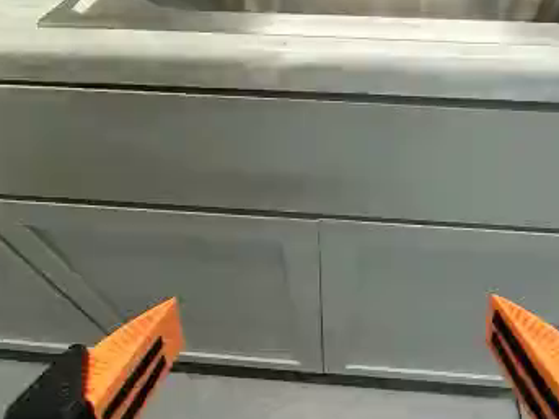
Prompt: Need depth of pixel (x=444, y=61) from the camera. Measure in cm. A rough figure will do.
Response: 30

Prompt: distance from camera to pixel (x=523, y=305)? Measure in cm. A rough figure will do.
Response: 56

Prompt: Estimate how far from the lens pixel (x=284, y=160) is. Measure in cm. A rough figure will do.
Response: 40

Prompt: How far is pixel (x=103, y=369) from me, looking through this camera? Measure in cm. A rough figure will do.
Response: 14

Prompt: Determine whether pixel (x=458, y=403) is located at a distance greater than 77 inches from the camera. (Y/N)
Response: N

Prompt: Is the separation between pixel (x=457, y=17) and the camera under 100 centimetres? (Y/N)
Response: Y

